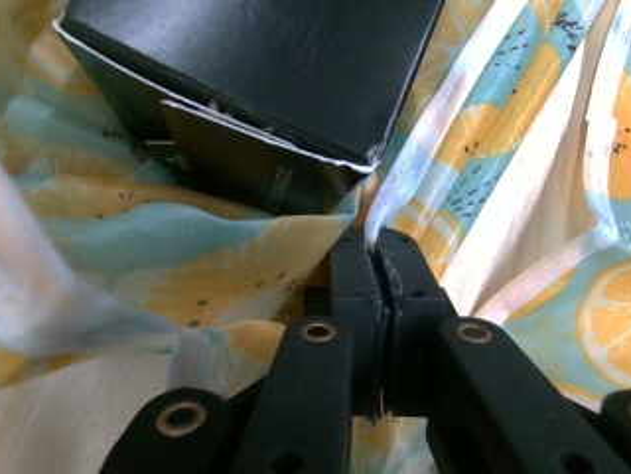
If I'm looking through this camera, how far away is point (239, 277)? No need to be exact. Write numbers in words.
Ninety-three millimetres.
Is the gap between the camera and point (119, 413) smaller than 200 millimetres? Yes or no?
Yes.
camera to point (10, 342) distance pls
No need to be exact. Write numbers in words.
Eighty-five millimetres.
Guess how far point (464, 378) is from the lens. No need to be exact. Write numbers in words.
Sixty-one millimetres.
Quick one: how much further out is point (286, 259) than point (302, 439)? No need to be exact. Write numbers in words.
Forty-two millimetres.
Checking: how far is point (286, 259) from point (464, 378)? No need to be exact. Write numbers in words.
Forty-five millimetres.
